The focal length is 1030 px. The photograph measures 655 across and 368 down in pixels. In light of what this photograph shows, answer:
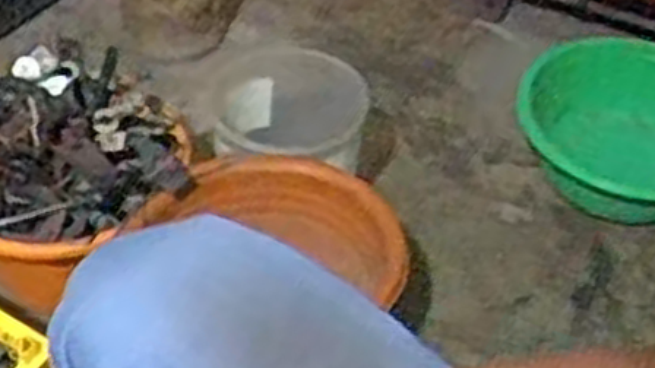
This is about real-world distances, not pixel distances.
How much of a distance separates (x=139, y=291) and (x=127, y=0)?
37.46 inches

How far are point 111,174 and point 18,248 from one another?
0.351ft

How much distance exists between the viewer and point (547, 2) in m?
1.504

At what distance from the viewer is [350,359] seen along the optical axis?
1.614ft

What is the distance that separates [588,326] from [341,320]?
686mm

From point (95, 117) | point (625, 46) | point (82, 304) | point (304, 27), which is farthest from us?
point (304, 27)

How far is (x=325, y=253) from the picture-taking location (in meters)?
1.057

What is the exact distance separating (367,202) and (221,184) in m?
0.146

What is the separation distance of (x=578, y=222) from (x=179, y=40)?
0.605 meters

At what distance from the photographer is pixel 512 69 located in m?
1.482

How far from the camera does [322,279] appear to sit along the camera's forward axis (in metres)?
0.503

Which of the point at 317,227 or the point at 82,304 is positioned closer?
the point at 82,304

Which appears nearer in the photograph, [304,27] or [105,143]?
[105,143]

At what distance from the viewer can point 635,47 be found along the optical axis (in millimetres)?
1308

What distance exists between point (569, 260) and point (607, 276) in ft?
0.149

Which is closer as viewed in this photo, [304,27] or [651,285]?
[651,285]

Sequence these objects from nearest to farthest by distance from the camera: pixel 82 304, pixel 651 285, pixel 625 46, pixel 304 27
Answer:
pixel 82 304, pixel 651 285, pixel 625 46, pixel 304 27

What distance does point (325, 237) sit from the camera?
3.437ft

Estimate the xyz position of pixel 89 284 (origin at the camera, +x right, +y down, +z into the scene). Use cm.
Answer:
(-11.2, 4.7, 49.2)

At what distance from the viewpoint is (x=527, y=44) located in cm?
150.3

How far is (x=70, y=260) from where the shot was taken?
960mm

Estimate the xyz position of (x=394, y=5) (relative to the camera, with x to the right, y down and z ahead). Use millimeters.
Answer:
(99, -265, 1534)

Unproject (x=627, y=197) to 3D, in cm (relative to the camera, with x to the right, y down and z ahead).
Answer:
(33.6, 1.5, 113.9)
